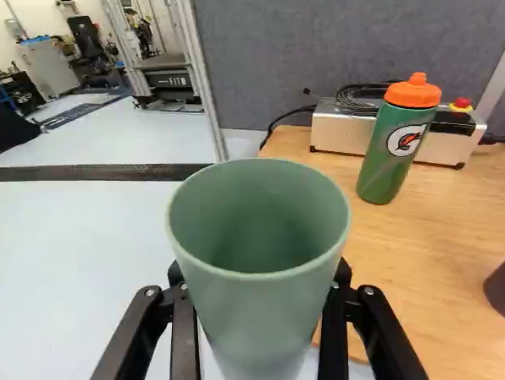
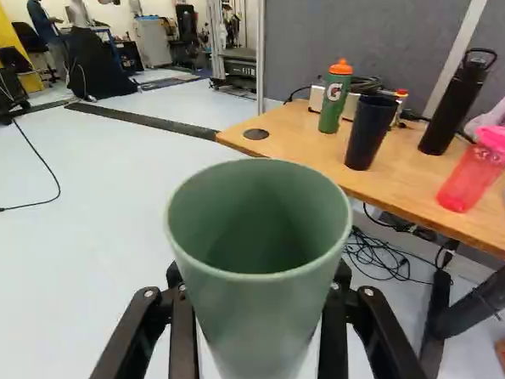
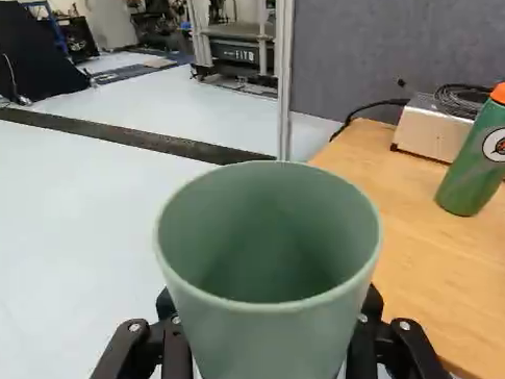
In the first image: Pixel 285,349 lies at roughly 8 centimetres from the camera.
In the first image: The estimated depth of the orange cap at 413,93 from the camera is 26 centimetres.
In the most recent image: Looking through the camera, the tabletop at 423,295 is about 29 centimetres away.
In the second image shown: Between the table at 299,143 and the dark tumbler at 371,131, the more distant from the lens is the table.
